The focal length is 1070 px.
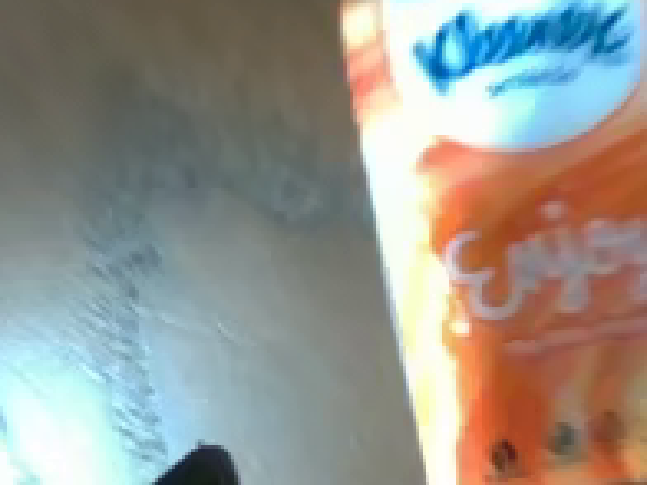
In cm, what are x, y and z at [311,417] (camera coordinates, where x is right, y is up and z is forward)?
(-0.1, -2.8, 17.8)

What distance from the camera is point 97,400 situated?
0.595 ft

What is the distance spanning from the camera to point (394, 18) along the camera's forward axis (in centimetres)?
14.5

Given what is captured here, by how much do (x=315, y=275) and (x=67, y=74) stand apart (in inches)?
1.98

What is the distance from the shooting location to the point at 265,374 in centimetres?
17.8

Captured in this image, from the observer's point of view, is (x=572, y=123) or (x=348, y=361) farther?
(x=348, y=361)

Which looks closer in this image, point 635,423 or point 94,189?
point 635,423

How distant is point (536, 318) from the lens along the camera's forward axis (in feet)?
0.473

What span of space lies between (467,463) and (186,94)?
0.073 m

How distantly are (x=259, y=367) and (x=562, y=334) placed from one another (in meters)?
0.054

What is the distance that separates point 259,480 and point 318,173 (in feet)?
0.163

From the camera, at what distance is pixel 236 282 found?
6.98 inches

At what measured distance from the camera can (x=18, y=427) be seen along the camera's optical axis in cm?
18.3

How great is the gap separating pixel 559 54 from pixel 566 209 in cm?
2.1

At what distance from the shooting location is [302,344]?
0.580 ft

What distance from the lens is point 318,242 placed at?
0.575 ft

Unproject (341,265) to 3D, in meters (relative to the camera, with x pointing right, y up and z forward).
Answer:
(0.004, -0.004, 0.175)

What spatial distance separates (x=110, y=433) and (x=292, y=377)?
30mm

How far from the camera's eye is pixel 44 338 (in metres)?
0.181

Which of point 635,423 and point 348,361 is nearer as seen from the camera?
point 635,423

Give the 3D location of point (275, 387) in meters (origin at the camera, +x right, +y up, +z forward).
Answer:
(-0.007, -0.023, 0.178)
